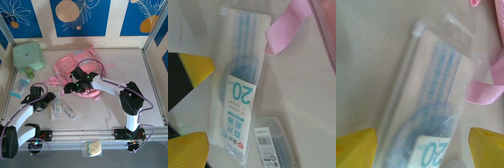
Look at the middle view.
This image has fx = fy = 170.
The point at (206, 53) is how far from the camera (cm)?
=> 28 centimeters
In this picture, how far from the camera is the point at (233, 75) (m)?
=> 0.25 meters
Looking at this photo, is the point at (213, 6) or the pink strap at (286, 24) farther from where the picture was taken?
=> The point at (213, 6)
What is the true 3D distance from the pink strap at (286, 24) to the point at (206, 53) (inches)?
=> 6 inches
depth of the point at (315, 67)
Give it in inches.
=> 7 inches
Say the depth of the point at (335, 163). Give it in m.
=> 0.18 meters
